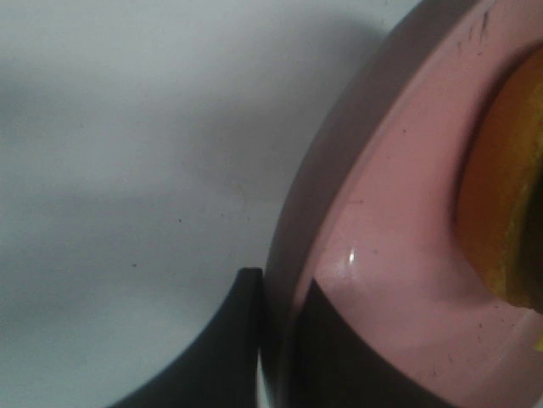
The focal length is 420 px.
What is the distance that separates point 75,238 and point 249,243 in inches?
4.07

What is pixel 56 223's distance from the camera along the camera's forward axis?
19.6cm

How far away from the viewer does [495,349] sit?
15.6 cm

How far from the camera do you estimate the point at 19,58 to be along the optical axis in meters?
0.16

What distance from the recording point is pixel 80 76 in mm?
177

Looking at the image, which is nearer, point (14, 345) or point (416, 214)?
point (416, 214)

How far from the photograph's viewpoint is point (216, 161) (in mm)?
229

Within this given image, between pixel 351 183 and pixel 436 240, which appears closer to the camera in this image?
pixel 351 183

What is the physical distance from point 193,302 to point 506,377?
0.561 ft

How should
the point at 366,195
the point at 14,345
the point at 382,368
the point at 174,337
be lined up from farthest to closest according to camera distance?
the point at 174,337 → the point at 14,345 → the point at 366,195 → the point at 382,368

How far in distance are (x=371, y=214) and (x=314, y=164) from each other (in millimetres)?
36

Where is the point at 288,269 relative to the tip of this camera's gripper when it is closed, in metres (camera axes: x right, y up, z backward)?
(0.003, 0.014, 0.034)

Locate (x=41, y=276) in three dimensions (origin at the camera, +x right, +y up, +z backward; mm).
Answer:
(-109, -42, -203)

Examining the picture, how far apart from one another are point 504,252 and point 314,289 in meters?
0.06

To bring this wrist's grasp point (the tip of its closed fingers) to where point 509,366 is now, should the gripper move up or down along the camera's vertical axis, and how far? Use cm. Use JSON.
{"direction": "down", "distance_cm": 3.6}

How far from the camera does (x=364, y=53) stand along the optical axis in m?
0.26

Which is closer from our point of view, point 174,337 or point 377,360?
point 377,360

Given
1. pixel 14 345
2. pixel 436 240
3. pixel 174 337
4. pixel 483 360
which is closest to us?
pixel 436 240

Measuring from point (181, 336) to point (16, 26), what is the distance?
0.19m

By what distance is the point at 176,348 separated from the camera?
27.1 centimetres

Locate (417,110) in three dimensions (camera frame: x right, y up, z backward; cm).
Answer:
(3.7, 1.9, -10.7)

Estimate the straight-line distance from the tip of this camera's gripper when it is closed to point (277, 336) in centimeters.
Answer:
3.1

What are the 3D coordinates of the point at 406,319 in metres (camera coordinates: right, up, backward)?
(0.043, -0.041, -0.134)

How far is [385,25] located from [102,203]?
191mm

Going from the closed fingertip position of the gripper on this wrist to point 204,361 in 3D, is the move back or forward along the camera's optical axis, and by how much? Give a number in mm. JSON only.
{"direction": "back", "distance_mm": 48}

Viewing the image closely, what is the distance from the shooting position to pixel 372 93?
7.8cm

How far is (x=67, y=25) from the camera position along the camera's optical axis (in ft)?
0.55
